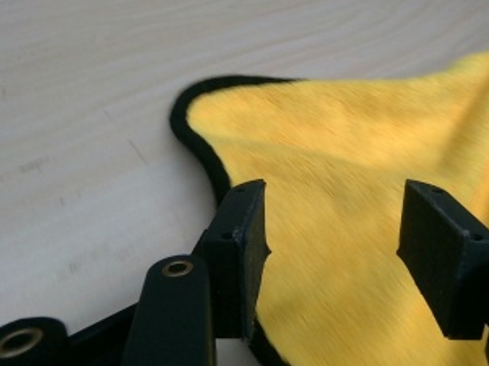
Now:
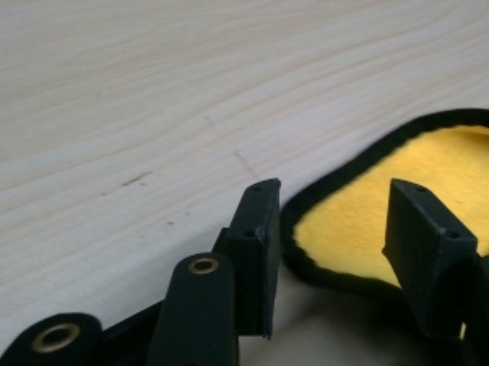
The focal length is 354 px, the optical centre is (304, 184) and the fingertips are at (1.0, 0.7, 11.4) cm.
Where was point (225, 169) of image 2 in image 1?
[118, 156]
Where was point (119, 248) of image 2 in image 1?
[13, 223]
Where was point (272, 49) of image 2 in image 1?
[176, 51]
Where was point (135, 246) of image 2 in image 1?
[28, 221]
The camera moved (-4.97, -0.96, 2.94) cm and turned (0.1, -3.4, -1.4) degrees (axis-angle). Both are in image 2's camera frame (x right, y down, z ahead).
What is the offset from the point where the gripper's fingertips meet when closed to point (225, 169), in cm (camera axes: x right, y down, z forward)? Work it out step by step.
Same point in image 1: (118, 156)
Lens distortion: small
Without the rotation = (118, 156) rotated by (-0.1, 3.4, 1.4) degrees = (145, 153)
Disparity in x = 145 - 225 = -80 px
Pixels from centre = 145 - 304 = -159 px
Depth = (focal length * move right - pixels from centre * move ahead) / disparity = (354 * (-4.97) - (-159) * 2.94) / (-80) = (-1759.38 - (-467.46)) / (-80) = -1291.92 / (-80) = 16.1 cm
Right of the camera = (x - centre x) * depth / focal length = (225 - 304) * 16.1 / 354 = -3.6 cm
Down from the camera = (y - centre y) * depth / focal length = (169 - 184) * 16.1 / 354 = -0.7 cm
Offset = (right, down, depth) - fingertips = (-3.6, -0.7, 16.1) - (1.0, 0.7, 11.4) = (-4.6, -1.4, 4.7) cm
Is that point where the fingertips would close? no
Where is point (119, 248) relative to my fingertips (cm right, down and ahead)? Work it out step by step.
Same point in image 1: (13, 223)
Lens distortion: small
Without the rotation = (13, 223) rotated by (-0.1, 3.4, 1.4) degrees = (46, 215)
Disparity in x = 46 - 119 = -73 px
Pixels from centre = 46 - 304 = -258 px
Depth = (focal length * move right - pixels from centre * move ahead) / disparity = (354 * (-4.97) - (-258) * 2.94) / (-73) = (-1759.38 - (-758.52)) / (-73) = -1000.86 / (-73) = 13.7 cm
Right of the camera = (x - centre x) * depth / focal length = (119 - 304) * 13.7 / 354 = -7.2 cm
Down from the camera = (y - centre y) * depth / focal length = (248 - 184) * 13.7 / 354 = 2.5 cm
Offset = (right, down, depth) - fingertips = (-7.2, 2.5, 13.7) - (1.0, 0.7, 11.4) = (-8.2, 1.8, 2.3) cm
Is that point where the fingertips would close? no
